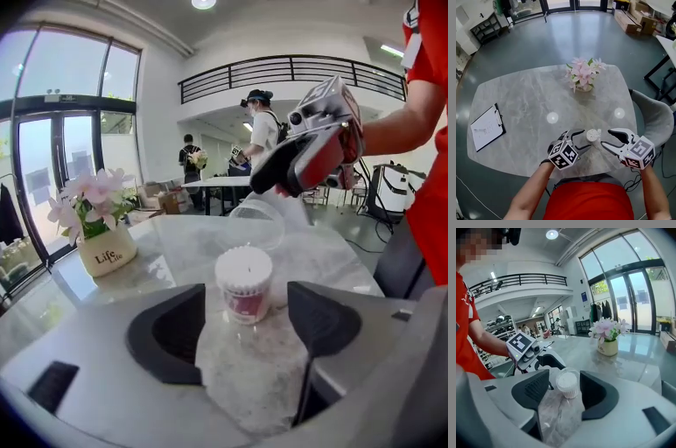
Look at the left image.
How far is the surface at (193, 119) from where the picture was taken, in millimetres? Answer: approx. 3084 millimetres
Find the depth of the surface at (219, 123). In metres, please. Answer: approx. 3.669 metres
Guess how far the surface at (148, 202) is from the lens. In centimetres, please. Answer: approx. 233.8 centimetres
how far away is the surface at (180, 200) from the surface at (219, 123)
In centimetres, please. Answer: approx. 303.8 centimetres
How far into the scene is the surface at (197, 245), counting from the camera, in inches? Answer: approx. 10.7 inches
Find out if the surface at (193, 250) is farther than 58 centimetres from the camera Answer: no
